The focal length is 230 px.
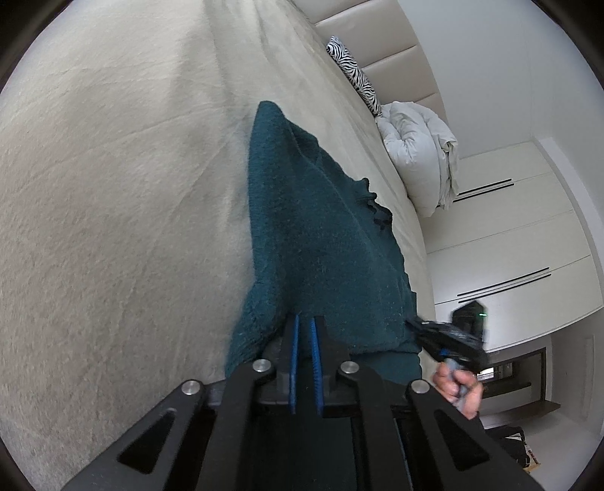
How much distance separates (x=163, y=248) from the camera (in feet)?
0.246

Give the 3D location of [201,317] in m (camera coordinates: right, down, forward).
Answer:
(-0.038, 0.022, 0.082)

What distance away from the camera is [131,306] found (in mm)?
60

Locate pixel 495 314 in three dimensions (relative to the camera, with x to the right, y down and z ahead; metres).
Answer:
(1.588, 0.429, 1.358)

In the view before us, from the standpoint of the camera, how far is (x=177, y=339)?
0.071m

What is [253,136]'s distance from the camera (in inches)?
5.19

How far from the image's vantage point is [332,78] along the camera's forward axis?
0.590 metres

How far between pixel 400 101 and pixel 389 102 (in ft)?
0.320

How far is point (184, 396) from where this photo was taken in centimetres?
5.9

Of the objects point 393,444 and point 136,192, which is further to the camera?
point 136,192

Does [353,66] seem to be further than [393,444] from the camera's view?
Yes

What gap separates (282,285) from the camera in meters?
0.119

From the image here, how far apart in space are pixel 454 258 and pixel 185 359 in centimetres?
219.7

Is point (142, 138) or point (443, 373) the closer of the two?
point (142, 138)

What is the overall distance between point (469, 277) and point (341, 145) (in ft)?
6.278

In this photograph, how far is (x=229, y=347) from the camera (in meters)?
0.090

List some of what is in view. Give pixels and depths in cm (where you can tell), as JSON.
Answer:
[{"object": "white wardrobe", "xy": [520, 233]}, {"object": "bunched white duvet", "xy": [419, 151], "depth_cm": 97.3}, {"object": "teal knitted sweater", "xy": [324, 241]}, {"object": "wide bed", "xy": [113, 189], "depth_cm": 6.0}, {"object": "zebra-print pillow", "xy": [355, 74], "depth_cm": 102.3}, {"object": "padded beige headboard", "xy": [385, 64]}]

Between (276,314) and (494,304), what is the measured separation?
207.8 cm
